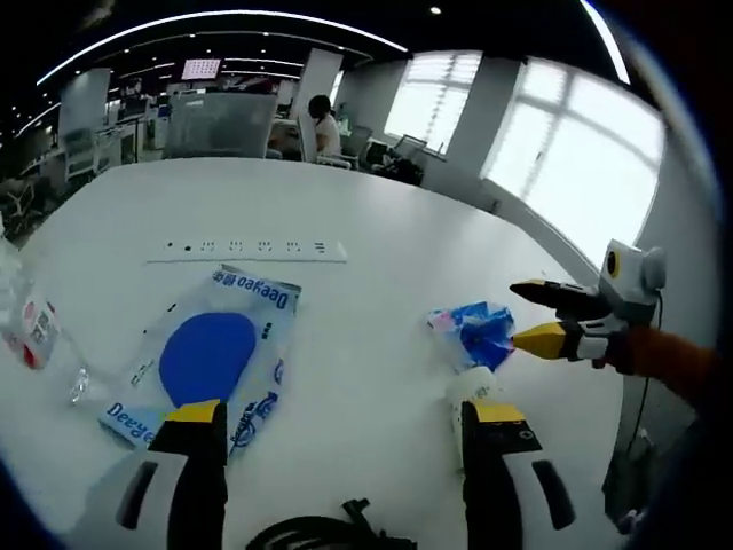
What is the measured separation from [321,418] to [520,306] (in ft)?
1.33

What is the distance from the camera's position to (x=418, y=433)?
0.618 ft

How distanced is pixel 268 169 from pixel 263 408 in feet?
2.06

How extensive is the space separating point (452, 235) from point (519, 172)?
218.4 cm

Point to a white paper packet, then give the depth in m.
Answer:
(470, 390), 0.198 m

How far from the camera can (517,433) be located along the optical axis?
2.60 inches

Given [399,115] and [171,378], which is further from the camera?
[399,115]

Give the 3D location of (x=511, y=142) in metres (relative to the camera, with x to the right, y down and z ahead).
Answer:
(1.599, -1.551, 1.810)

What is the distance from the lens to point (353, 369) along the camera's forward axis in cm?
22.3

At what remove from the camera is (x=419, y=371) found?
238 millimetres

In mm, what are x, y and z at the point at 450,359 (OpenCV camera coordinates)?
(107, 78, 259)

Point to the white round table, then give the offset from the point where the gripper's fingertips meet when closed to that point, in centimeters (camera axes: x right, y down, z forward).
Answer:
[345, 206], offset (-2.4, -22.5, 35.9)

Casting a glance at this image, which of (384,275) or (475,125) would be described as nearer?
(384,275)

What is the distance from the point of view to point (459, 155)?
7.965 feet

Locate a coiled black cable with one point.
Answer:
(314, 532)

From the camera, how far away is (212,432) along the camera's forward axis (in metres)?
0.07

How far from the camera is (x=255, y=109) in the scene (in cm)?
68.1

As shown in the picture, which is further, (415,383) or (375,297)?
(375,297)

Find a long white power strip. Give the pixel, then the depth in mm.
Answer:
[246, 249], 311 mm

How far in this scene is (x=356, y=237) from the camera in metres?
0.40

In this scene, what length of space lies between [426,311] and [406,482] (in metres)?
0.21
